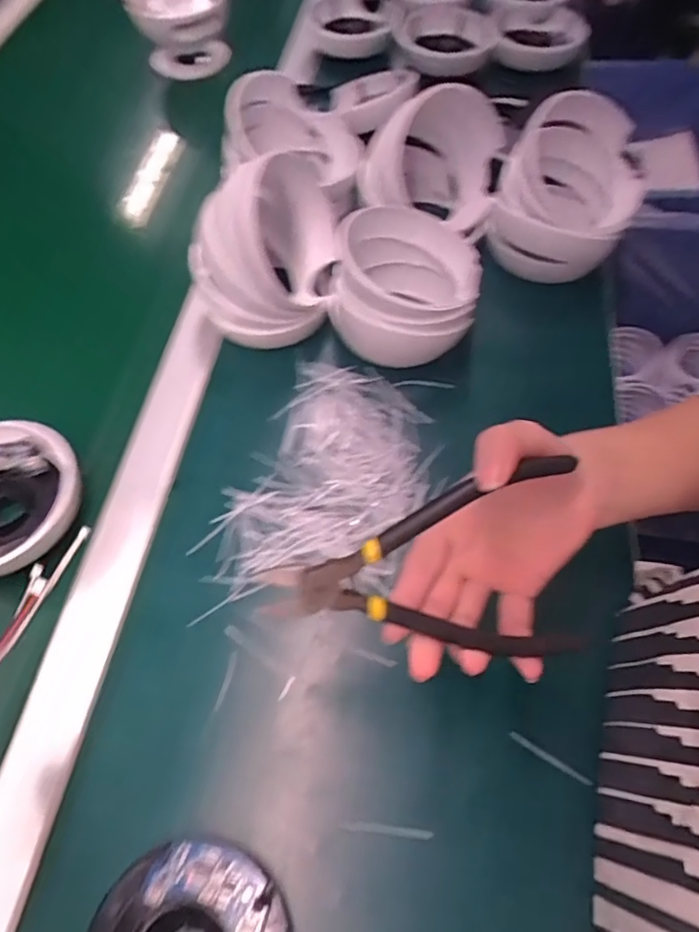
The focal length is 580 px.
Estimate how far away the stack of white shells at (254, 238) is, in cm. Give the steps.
Endpoints: (267, 153), (267, 350)
Physical size ~ 16.3 cm
Size in the image = 350 - 153 = 197 px
Depth = focal length * physical size / size in the image = 580 * 16.3 / 197 = 48.0 cm
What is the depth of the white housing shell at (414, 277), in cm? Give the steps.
Endpoints: (404, 207), (404, 368)
Physical size ~ 13.2 cm
Size in the image = 368 - 207 = 161 px
Depth = focal length * physical size / size in the image = 580 * 13.2 / 161 = 47.6 cm
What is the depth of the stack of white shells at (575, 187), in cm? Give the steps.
Endpoints: (565, 90), (565, 283)
Physical size ~ 17.4 cm
Size in the image = 283 - 90 = 193 px
Depth = focal length * physical size / size in the image = 580 * 17.4 / 193 = 52.3 cm
